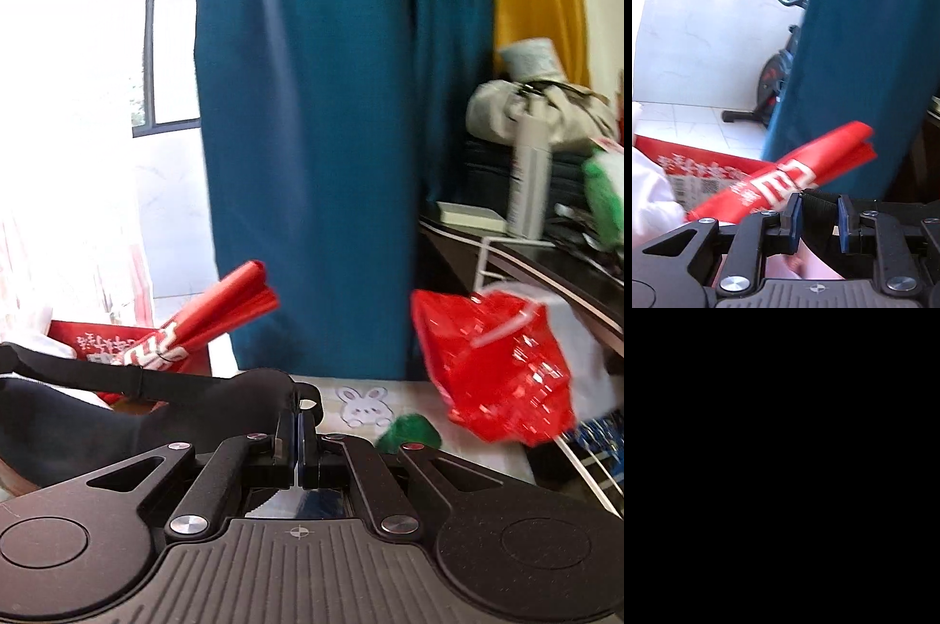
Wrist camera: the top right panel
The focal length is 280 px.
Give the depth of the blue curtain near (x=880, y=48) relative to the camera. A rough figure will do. Its depth is about 44 centimetres.
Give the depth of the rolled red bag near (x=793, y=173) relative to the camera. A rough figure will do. Its depth is about 36 centimetres.
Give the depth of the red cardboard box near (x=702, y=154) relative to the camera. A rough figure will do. Its depth is about 38 centimetres.
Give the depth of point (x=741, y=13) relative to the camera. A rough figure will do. Its depth is about 186 centimetres.
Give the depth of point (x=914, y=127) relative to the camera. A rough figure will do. Its depth is about 53 centimetres.
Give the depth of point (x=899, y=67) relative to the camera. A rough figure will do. Its depth is about 46 centimetres.
